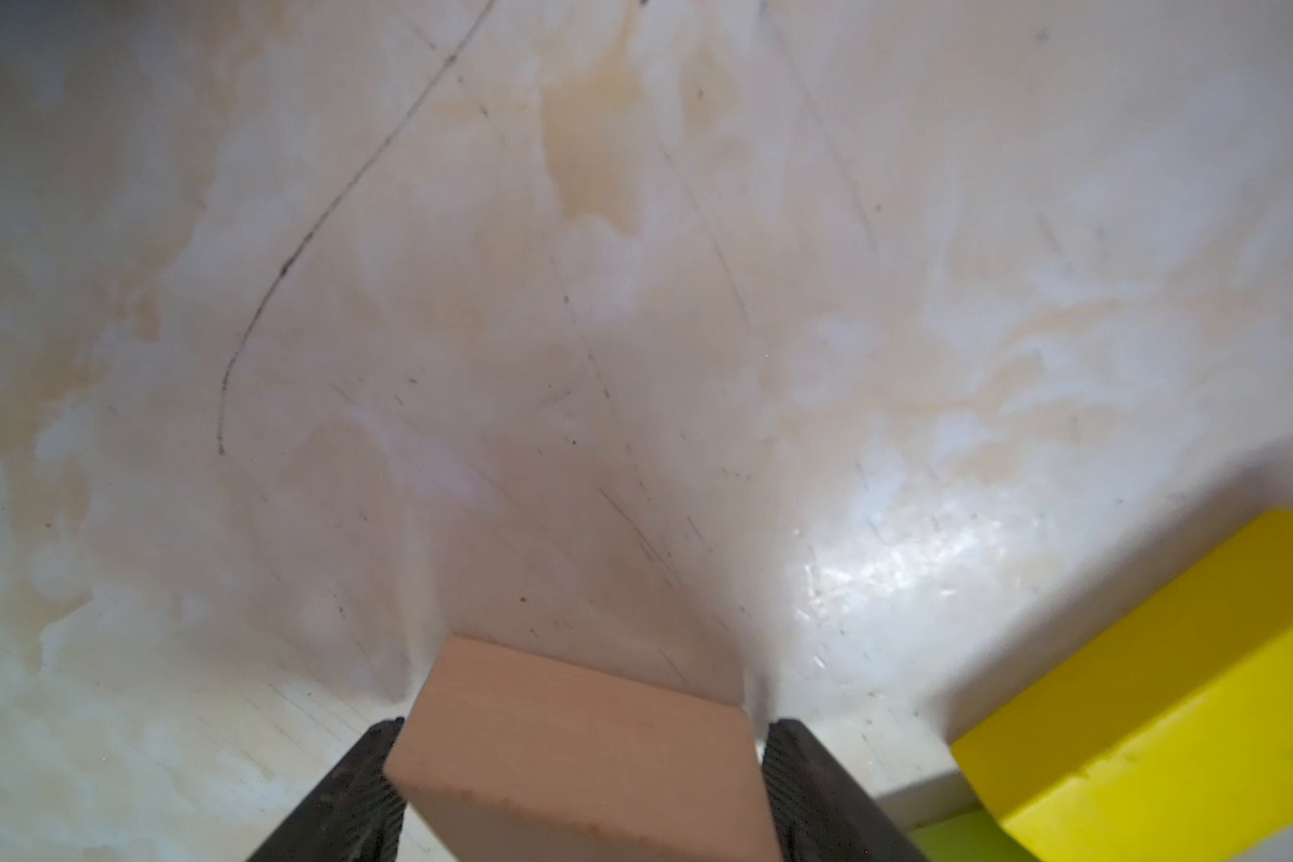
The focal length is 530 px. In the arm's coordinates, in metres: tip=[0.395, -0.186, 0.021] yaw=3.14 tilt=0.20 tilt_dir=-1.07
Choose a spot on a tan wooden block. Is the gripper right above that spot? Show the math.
Tan wooden block: pixel (577, 780)
Where the gripper would land: (576, 754)
Gap right in the image ≈ 0.002 m
Gap up in the image ≈ 0.010 m (measured in the arm's xy plane; from this camera angle, the point appears below the landing spot)
Image right, in the arm's axes = (cos(yaw), sin(yaw)) = (cos(3.14), sin(3.14)) = (-1.000, 0.002)
Image up, in the arm's axes = (-sin(yaw), cos(yaw)) = (-0.002, -1.000)
Move = gap right * image right + gap up * image up = 0.002 * (-1.000, 0.002) + 0.010 * (-0.002, -1.000) = (-0.002, -0.010) m
Target = tip + move = (0.395, -0.186) + (-0.002, -0.010) = (0.393, -0.196) m
Length of the move = sqrt((-0.002)^2 + (-0.010)^2) = 0.010 m
Lined up (within 0.02 m)? 0.010 < 0.02, so yes
